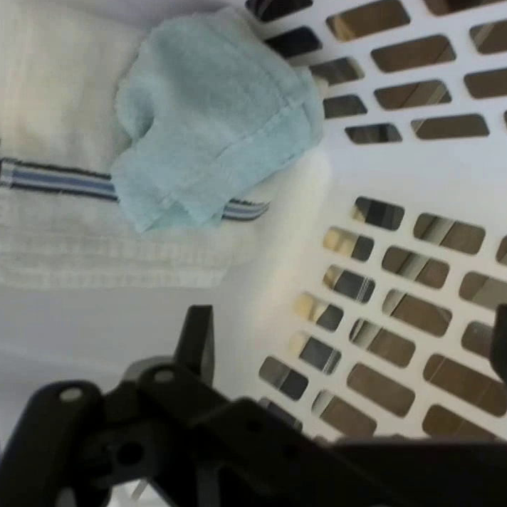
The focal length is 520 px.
Question: distance from camera to the crumpled light blue towel at <220, 117>? Reply in plain English.
Answer: The range from the camera to the crumpled light blue towel at <220, 117> is 32.9 cm.

Question: Tell me the distance from the viewpoint to the folded white towel at <56, 224>. Reply in plain English.
Answer: As far as I can tell, the folded white towel at <56, 224> is 34.5 cm from the camera.

Question: how wide the crumpled light blue towel at <220, 117> is? Reply in plain English.
Answer: The width of the crumpled light blue towel at <220, 117> is 13.7 cm.

